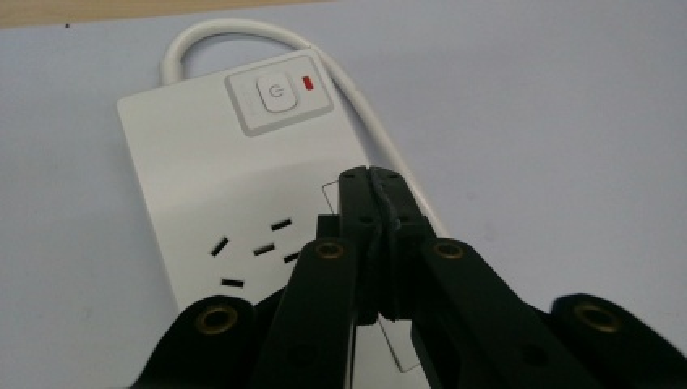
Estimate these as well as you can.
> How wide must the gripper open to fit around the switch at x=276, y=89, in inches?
0.5 in.
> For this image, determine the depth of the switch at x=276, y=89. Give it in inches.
5.7 in.
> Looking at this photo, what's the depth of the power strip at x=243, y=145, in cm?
13.8 cm.
